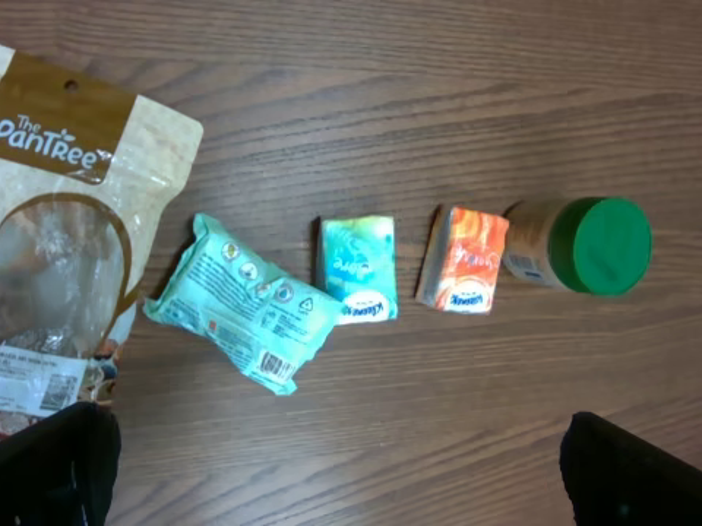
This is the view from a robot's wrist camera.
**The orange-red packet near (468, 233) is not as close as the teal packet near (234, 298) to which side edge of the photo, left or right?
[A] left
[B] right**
[A]

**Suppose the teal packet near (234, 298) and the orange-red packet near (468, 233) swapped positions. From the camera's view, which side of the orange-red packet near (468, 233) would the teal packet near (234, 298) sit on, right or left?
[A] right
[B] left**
[A]

